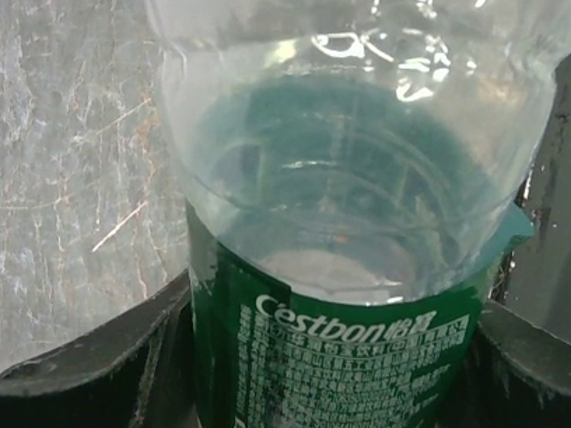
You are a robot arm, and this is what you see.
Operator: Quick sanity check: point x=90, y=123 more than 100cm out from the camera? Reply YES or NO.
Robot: NO
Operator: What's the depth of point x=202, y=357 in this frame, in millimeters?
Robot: I'd say 99mm.
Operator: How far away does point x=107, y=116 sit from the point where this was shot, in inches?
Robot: About 19.3in.
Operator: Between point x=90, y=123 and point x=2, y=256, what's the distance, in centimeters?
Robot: Best guess: 15.1cm.
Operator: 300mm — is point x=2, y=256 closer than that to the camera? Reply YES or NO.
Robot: NO
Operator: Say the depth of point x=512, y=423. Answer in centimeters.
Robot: 7.2cm.
